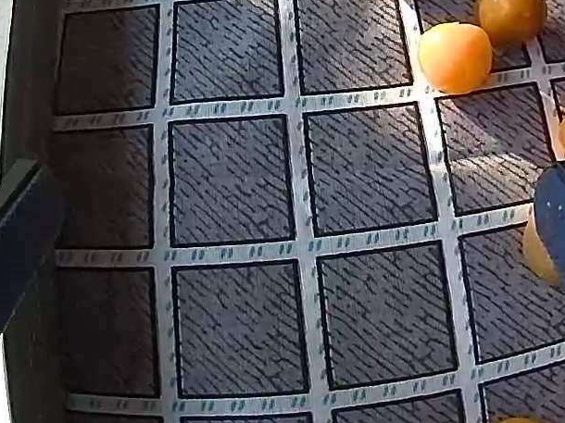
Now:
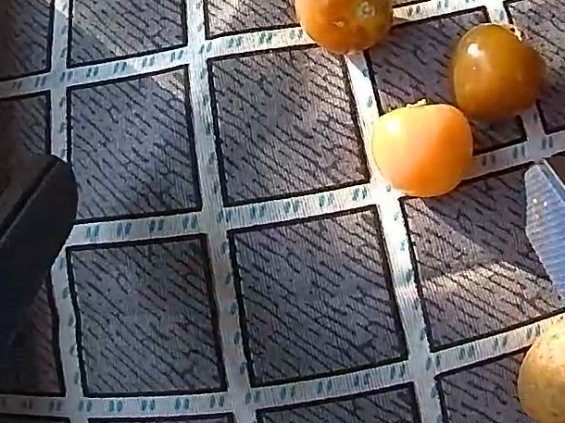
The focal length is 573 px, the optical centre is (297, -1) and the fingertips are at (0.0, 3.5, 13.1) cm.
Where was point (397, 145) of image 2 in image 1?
[436, 50]
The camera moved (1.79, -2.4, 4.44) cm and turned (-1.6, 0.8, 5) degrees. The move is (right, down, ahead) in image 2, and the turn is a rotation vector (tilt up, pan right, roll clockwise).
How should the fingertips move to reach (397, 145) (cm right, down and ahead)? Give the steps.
Match in image 1: (436, 50)
Lens distortion: small
Corrected for the turn = (436, 50) rotated by (1.6, -0.8, -5) degrees = (431, 22)
Shift in y = 22 - 145 = -123 px
Pixels from centre = 22 - (-1) = 23 px
Depth = (focal length * move down - pixels from centre * move ahead) / shift = (573 * (-2.4) - 23 * 4.44) / (-123) = (-1375.2 - 102.12) / (-123) = -1477.32 / (-123) = 12.0 cm
Right of the camera ~ 2.2 cm
Down from the camera ~ 3.2 cm
From the fingertips = (right, down, depth) - fingertips = (2.2, 3.2, 12.0) - (0.0, 3.5, 13.1) = (2.2, -0.3, -1.1) cm
Would the fingertips close on that exact spot? maybe
